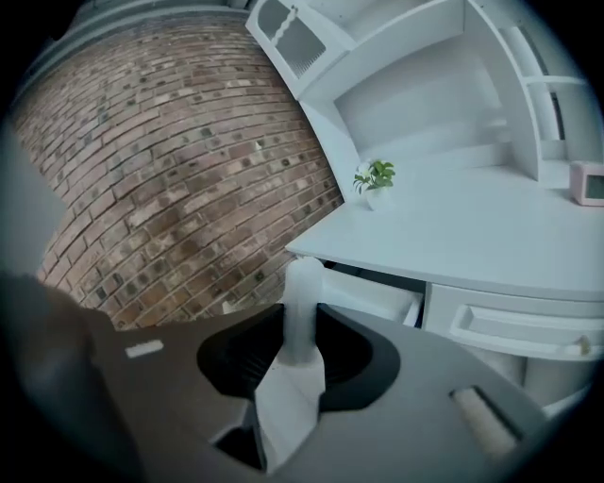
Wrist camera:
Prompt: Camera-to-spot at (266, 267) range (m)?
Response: Approx. 0.561 metres.

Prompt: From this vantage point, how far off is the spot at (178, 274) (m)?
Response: Approx. 0.376 metres.

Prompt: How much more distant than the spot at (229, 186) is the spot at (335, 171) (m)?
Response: Approx. 0.114 metres.

